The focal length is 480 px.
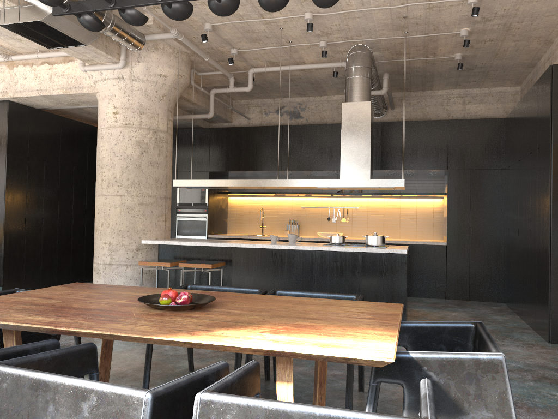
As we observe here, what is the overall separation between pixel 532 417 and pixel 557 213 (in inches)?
109

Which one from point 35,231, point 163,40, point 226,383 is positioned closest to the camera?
point 226,383

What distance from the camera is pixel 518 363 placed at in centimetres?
442

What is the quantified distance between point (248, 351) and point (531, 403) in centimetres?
255

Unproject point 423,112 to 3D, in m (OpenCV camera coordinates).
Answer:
(2.77, -1.86, 9.26)

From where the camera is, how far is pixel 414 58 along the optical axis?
7.45m

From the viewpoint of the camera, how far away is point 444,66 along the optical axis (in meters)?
7.80

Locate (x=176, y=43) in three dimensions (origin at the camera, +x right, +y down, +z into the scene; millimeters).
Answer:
(-1416, -2281, 6664)

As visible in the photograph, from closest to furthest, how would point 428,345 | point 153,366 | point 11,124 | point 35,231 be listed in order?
point 428,345, point 153,366, point 11,124, point 35,231

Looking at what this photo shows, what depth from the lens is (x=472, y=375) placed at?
1.98 meters

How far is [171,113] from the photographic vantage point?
7166 millimetres

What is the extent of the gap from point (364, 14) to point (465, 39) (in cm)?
167

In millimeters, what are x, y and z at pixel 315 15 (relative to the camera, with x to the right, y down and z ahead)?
(453, -2392, 5951)

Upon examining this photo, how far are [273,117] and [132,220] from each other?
4.43m

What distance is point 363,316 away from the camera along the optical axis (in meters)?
2.57

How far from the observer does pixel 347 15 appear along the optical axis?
234 inches

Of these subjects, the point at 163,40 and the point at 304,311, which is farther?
the point at 163,40

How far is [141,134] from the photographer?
673 cm

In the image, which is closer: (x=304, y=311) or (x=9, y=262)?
(x=304, y=311)

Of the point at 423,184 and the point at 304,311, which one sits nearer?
the point at 304,311

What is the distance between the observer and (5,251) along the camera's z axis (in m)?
7.42

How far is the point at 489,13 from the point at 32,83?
20.8 feet

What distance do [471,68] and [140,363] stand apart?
674 centimetres
